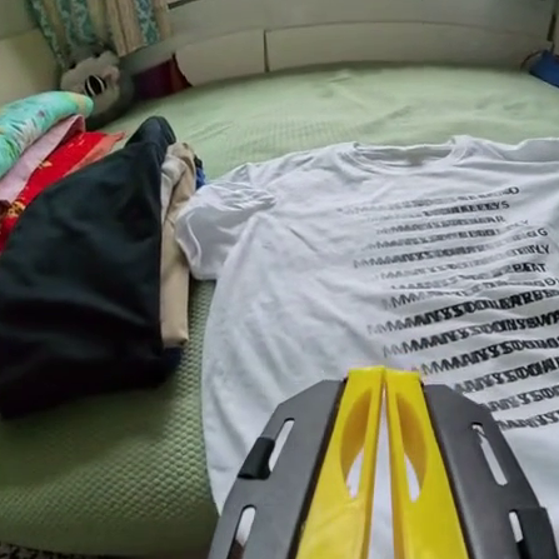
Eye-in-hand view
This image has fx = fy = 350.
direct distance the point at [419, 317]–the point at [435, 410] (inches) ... 10.4
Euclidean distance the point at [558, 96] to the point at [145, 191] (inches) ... 57.0
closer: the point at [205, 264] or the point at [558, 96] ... point at [205, 264]
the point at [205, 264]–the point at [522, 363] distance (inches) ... 15.3
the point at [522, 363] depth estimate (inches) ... 10.4
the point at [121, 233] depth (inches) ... 16.9
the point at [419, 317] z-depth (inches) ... 13.1
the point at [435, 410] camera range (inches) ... 3.5
